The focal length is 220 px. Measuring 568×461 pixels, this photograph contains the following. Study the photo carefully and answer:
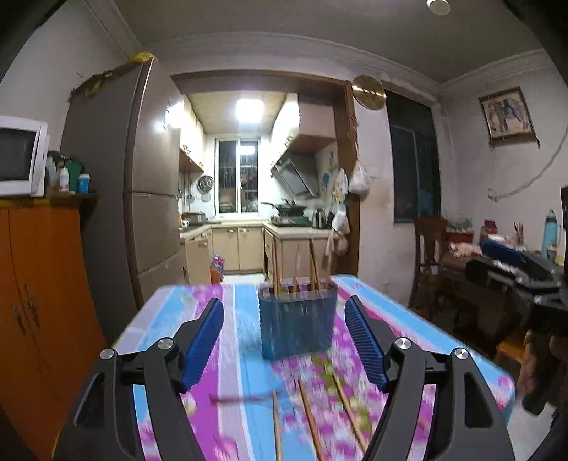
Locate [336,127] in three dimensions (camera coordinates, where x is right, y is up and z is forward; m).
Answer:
(0.481, 1.030, 1.745)

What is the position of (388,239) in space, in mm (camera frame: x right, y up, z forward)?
(898, 19, 1714)

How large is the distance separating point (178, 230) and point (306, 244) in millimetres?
1054

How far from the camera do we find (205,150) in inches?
130.21

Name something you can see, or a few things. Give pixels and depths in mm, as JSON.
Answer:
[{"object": "blue perforated utensil holder", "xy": [297, 325], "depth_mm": 366}, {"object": "wooden chair", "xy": [431, 255], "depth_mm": 1752}, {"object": "cluttered side table", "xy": [459, 262], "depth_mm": 939}]

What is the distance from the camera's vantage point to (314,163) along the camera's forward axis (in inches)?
95.10

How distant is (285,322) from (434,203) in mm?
2336

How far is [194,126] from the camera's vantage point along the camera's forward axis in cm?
237.6

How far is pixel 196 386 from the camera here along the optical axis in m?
0.289

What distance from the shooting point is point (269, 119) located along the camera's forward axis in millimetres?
2846

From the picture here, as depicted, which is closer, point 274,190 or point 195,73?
point 195,73

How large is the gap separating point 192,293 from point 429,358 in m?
0.739

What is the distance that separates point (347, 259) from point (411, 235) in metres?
0.678

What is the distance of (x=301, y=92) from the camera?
1.617m

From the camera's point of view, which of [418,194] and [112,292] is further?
[418,194]

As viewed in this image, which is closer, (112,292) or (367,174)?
(112,292)

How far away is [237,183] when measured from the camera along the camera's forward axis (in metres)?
3.607

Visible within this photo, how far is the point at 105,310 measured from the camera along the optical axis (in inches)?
30.06
